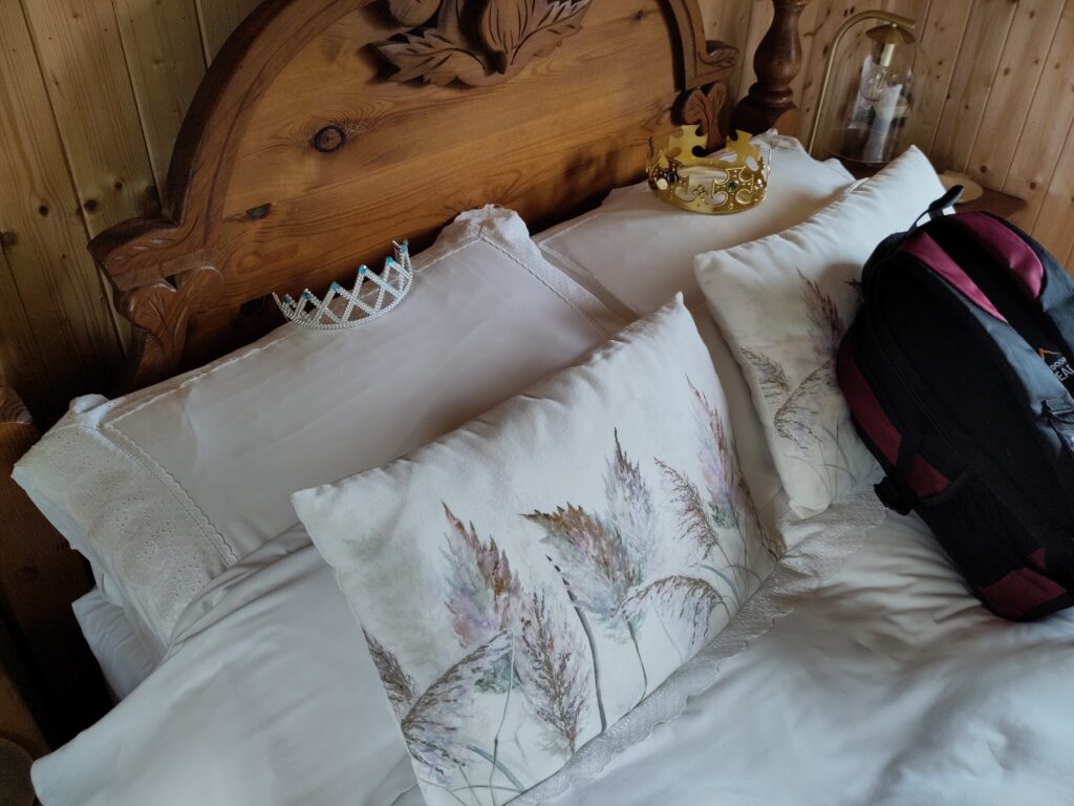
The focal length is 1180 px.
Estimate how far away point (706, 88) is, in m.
1.956
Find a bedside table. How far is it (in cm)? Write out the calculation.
Location: (976, 206)
Edge pixels: (839, 161), (1022, 210)
Size in pixels = √((1022 - 839)² + (210 - 161)²) = 189 px
Real size ≈ 36.7 cm
Distance = focal length × real size / size in pixels = 1180 × 36.7 / 189 = 229.1 cm
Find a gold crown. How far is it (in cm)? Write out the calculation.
Location: (708, 174)
Edge pixels: (645, 166), (767, 181)
Size in pixels = √((767 - 645)² + (181 - 166)²) = 123 px
Real size ≈ 18.3 cm
Distance = focal length × real size / size in pixels = 1180 × 18.3 / 123 = 175.6 cm
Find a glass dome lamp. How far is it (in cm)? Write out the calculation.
Location: (867, 93)
Edge pixels: (847, 161), (893, 14)
Size in pixels = √((893 - 847)² + (161 - 14)²) = 154 px
Real size ≈ 29.1 cm
Distance = focal length × real size / size in pixels = 1180 × 29.1 / 154 = 223.0 cm
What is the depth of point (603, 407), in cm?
131.1
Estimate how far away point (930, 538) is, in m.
1.547
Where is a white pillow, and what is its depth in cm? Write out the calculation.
Location: (299, 418)
Edge pixels: (71, 538), (570, 280)
Size in pixels = √((570 - 71)² + (538 - 280)²) = 562 px
Real size ≈ 63.7 cm
Distance = focal length × real size / size in pixels = 1180 × 63.7 / 562 = 133.7 cm
